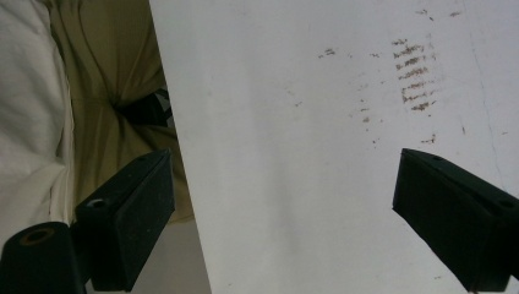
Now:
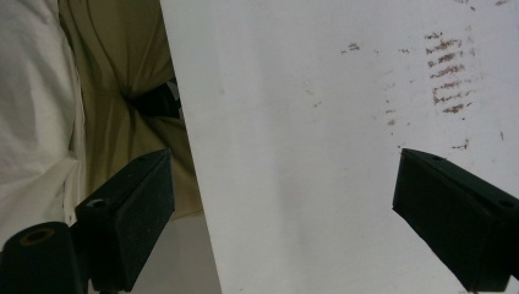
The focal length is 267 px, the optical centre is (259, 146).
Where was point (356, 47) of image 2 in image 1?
[332, 52]
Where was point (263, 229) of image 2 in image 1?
[250, 224]
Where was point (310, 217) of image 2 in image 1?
[294, 210]
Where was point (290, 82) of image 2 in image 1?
[273, 84]
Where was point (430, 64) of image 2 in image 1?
[397, 67]
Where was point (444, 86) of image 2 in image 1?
[411, 86]
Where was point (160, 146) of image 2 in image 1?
[149, 152]
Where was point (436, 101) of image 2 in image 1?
[405, 99]
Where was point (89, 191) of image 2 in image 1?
[78, 197]
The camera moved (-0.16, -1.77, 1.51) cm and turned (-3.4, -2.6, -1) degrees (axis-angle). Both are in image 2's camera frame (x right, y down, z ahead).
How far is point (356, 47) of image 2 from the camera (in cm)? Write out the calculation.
Match in image 1: (332, 52)
Lens distortion: small
With the camera's turn undone = (332, 52) rotated by (3.4, 2.6, 1) degrees = (349, 34)
Disparity in y = 34 - 47 = -13 px
Pixels from centre = 34 - 146 = -112 px
Depth = (focal length * move down - pixels from centre * move ahead) / disparity = (267 * (-1.77) - (-112) * 1.51) / (-13) = (-472.59 - (-169.12)) / (-13) = -303.47 / (-13) = 23.3 cm
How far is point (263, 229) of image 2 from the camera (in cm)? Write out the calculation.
Match in image 1: (250, 224)
Lens distortion: small
With the camera's turn undone = (250, 224) rotated by (3.4, 2.6, 1) degrees = (261, 207)
Disparity in y = 207 - 229 = -22 px
Pixels from centre = 207 - 146 = 61 px
Depth = (focal length * move down - pixels from centre * move ahead) / disparity = (267 * (-1.77) - 61 * 1.51) / (-22) = (-472.59 - 92.11) / (-22) = -564.7 / (-22) = 25.7 cm
